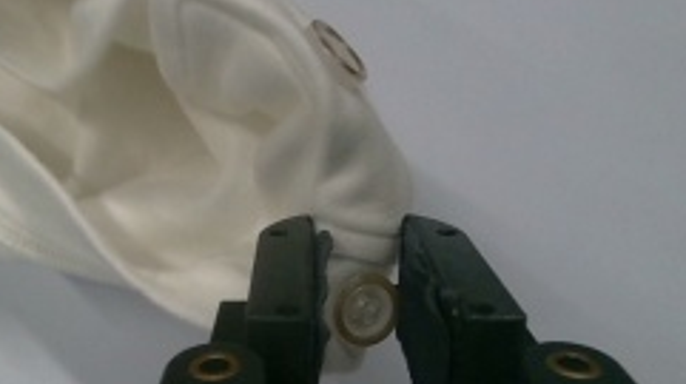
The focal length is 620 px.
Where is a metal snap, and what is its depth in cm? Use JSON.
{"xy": [368, 308], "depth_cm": 9.8}
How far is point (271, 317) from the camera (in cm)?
7.5
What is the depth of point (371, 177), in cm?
11.4
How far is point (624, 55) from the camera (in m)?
0.19
